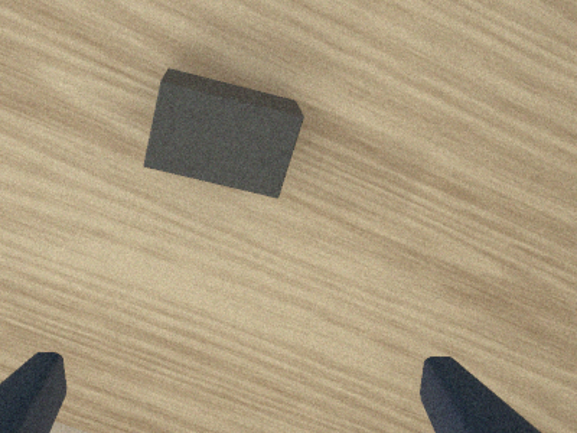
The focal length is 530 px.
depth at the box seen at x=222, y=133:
0.28m
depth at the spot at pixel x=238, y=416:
0.42m
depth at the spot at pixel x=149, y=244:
0.35m
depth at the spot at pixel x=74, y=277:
0.35m
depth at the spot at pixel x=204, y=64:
0.30m
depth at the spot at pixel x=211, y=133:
0.28m
